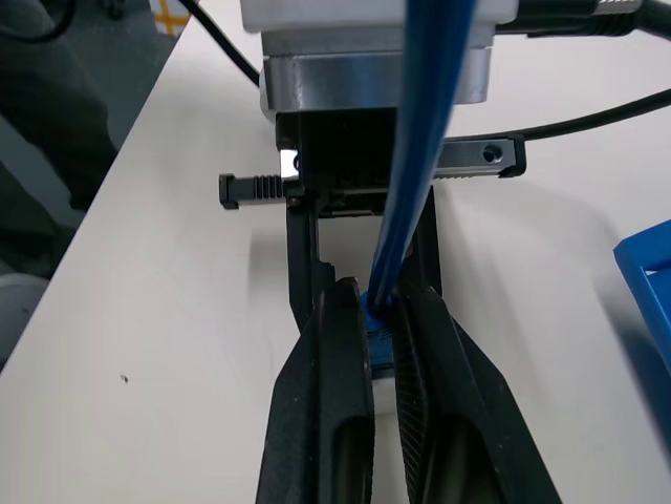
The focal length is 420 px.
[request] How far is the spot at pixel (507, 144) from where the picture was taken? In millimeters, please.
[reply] 128 mm
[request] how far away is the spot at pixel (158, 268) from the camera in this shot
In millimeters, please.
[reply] 182 mm
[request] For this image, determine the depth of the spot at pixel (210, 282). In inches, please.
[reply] 6.9 in
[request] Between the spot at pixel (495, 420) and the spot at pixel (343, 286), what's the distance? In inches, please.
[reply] 1.5 in
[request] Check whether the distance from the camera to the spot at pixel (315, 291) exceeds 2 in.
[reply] Yes
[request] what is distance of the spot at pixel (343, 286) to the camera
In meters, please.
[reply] 0.085 m
